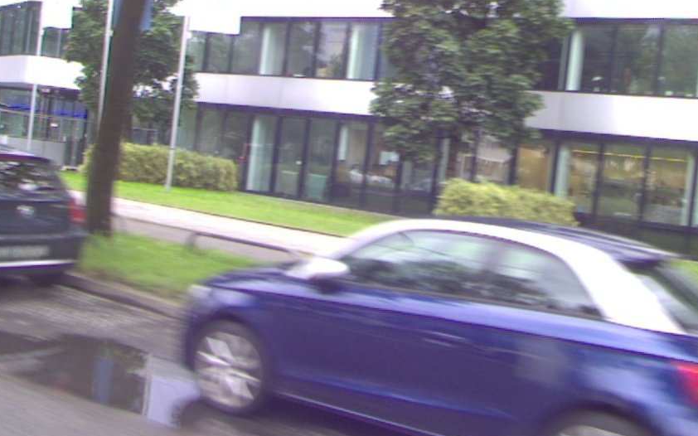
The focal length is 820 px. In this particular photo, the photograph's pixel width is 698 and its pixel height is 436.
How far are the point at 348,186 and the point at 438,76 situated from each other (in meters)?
9.26

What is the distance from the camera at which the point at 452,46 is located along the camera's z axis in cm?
2087

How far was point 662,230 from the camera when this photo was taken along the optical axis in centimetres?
2358

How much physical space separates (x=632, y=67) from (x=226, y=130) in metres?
16.3

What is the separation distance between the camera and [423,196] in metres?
28.0

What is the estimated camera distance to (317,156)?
116 feet

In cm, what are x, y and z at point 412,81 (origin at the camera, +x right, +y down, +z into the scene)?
(175, -360, 2226)

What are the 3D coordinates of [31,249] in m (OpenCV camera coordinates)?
(-2.94, 0.27, 7.74)

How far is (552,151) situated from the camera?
83.8 feet

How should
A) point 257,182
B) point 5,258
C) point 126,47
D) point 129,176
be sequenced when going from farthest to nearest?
point 257,182 > point 129,176 > point 126,47 > point 5,258

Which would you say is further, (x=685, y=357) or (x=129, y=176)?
(x=129, y=176)

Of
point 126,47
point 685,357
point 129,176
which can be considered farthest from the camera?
point 129,176

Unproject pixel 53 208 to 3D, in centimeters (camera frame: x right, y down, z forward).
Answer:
(-283, -9, 799)

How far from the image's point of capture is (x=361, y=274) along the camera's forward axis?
5.04 m

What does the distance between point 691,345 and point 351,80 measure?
26337 millimetres

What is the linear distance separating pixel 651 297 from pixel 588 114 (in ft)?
71.3

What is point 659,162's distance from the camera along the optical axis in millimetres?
26078

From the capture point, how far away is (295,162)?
34.8 m

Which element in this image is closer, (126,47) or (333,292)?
(333,292)

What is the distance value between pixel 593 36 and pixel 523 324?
981 inches

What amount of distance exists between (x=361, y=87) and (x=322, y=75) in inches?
78.6

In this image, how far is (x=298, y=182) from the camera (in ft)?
104

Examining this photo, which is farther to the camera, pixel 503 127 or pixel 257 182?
pixel 257 182
